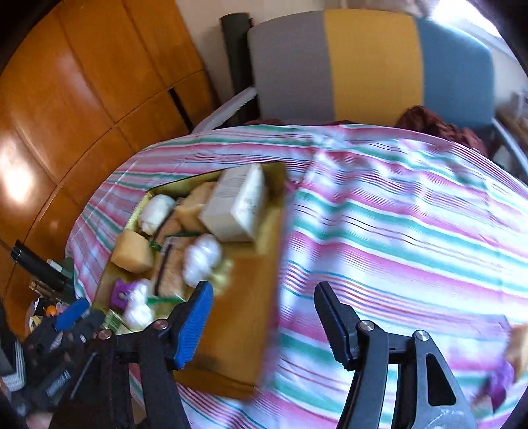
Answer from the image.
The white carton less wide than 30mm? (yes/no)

No.

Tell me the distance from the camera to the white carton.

Around 219mm.

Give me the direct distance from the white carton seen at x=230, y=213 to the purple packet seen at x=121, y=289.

204mm or so.

